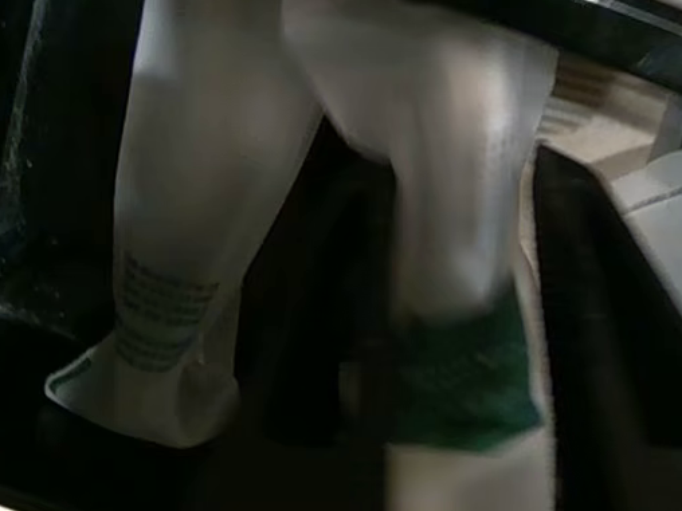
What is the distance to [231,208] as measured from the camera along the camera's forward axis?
0.484 feet

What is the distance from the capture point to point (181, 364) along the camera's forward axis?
15.1cm

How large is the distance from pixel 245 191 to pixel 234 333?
0.100 feet

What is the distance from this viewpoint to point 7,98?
0.520 feet

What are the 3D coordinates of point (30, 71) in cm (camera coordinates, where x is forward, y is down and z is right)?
(16.0, -3.4, -5.6)

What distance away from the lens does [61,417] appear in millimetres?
159

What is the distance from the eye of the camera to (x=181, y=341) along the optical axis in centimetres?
14.7

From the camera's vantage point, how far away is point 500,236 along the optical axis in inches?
4.95

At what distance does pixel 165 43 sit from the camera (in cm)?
14.0

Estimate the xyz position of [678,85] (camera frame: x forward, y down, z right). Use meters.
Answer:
(0.096, -0.019, 0.038)

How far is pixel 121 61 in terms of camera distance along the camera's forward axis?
159 mm

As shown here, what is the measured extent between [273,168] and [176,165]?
0.016 meters

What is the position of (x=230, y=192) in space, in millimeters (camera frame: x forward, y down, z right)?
(147, -11, -18)

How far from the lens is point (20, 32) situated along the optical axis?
0.154 m

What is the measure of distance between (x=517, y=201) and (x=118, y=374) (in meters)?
0.073

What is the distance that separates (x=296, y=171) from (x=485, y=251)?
4.2 cm
